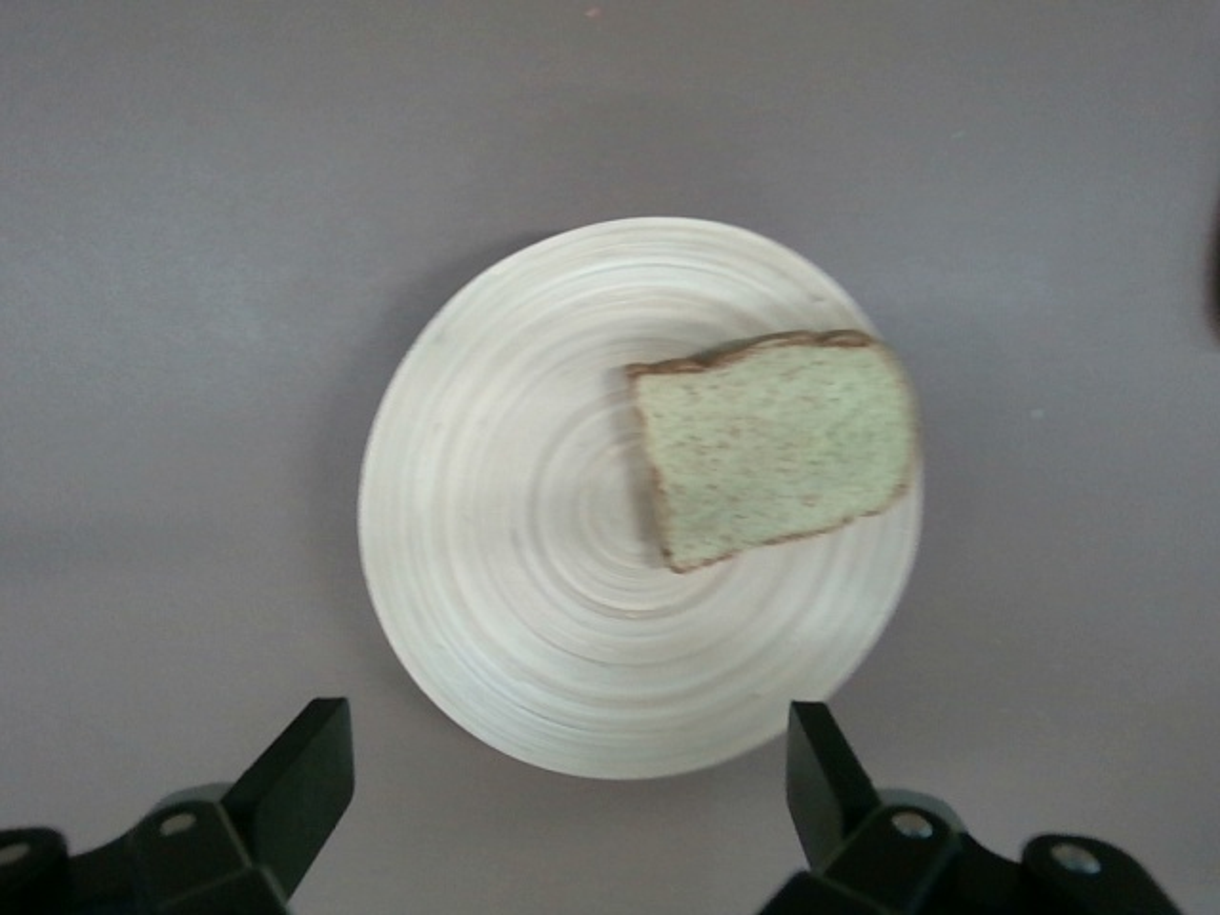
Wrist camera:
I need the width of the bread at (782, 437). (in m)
Approximately 0.142 m
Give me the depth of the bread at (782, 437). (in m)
Approximately 0.395 m
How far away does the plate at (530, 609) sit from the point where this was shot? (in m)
Approximately 0.412 m
